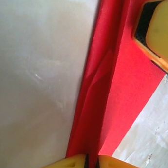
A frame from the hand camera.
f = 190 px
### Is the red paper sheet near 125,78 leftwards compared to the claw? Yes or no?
no

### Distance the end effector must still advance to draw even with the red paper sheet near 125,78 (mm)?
In the gripper's forward direction, the gap from the tips to the red paper sheet near 125,78 measures 20 millimetres.

